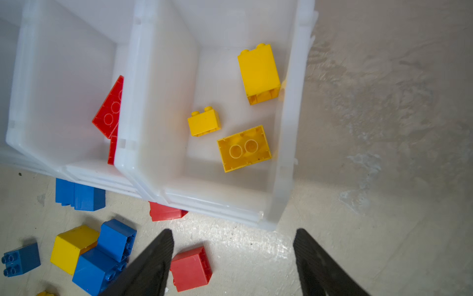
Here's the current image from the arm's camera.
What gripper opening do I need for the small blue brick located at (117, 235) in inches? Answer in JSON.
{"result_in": 1.7}
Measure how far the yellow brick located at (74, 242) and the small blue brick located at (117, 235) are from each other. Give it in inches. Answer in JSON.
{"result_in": 2.1}
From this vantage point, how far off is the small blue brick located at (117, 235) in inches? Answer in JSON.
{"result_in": 8.1}
